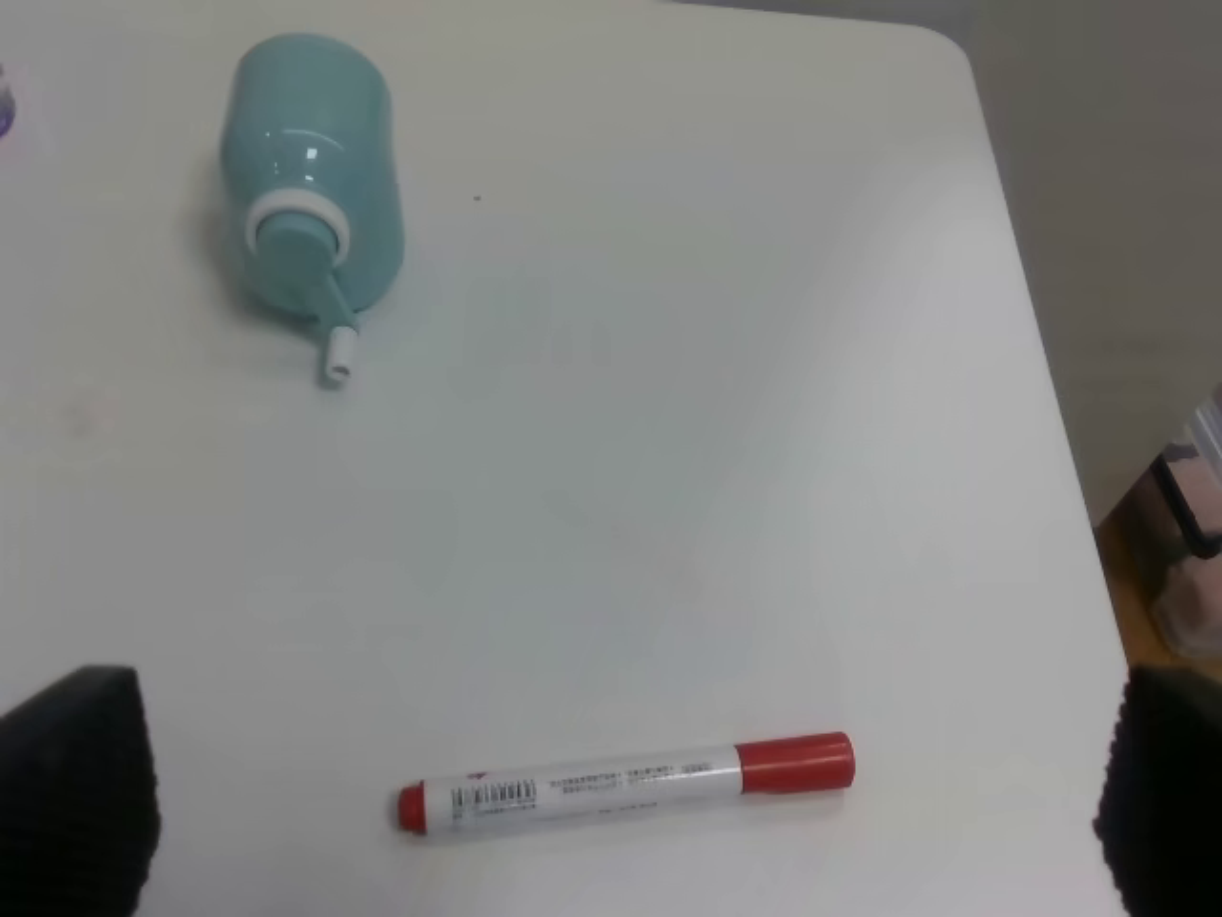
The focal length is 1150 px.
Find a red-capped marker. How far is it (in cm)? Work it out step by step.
Location: (627, 784)
Opposite edges: (396, 812), (854, 760)
Size in pixels = √((854 − 396)² + (812 − 760)²) = 461 px
Actual size ≈ 14.4 cm
Distance from the camera = focal length × actual size ÷ size in pixels = 1150 × 14.4 ÷ 461 = 35.9 cm
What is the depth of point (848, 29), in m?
0.625
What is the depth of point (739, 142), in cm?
56.3
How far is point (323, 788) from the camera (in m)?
0.361
